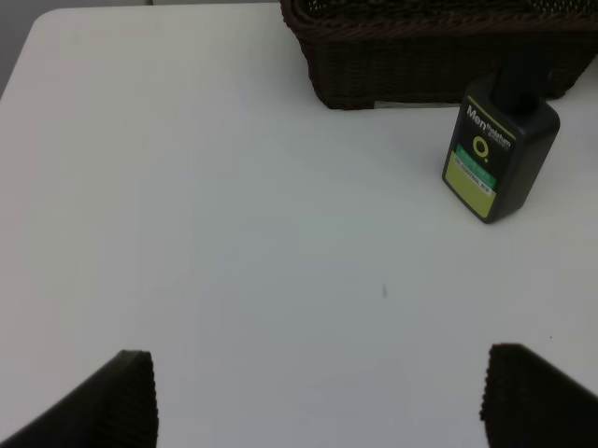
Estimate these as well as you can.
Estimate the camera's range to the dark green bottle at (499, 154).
~38.2 centimetres.

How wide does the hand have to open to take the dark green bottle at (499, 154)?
~6.5 centimetres.

